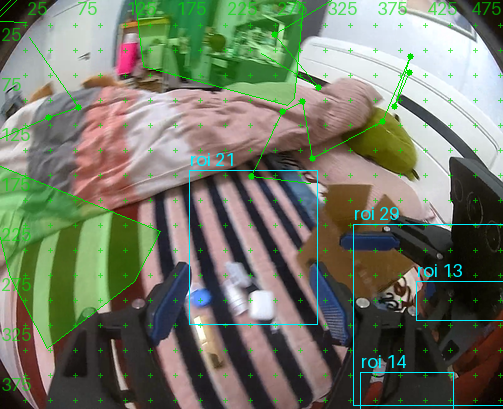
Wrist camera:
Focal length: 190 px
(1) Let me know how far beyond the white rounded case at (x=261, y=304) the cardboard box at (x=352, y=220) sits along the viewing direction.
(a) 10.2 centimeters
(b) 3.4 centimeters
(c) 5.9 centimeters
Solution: (c) 5.9 centimeters
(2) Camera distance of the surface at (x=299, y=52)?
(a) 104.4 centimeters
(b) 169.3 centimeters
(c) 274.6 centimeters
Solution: (a) 104.4 centimeters
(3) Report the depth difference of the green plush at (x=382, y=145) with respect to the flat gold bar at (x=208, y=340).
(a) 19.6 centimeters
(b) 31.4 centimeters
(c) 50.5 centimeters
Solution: (b) 31.4 centimeters
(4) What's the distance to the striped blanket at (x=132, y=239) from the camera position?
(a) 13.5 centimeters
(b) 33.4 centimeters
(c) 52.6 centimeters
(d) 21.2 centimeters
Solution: (b) 33.4 centimeters
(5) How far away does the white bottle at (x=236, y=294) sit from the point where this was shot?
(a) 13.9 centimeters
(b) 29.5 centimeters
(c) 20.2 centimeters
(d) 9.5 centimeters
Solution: (b) 29.5 centimeters
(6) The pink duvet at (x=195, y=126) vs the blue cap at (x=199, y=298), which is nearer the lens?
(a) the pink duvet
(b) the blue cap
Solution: (b) the blue cap
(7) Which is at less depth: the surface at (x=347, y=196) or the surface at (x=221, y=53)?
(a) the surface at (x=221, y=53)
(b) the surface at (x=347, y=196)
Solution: (b) the surface at (x=347, y=196)
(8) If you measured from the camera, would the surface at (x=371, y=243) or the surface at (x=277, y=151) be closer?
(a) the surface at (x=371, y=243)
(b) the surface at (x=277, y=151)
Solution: (a) the surface at (x=371, y=243)
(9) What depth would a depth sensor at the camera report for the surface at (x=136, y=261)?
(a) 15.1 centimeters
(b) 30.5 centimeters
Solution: (b) 30.5 centimeters
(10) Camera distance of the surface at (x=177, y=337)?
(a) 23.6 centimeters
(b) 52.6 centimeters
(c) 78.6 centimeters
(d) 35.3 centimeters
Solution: (a) 23.6 centimeters
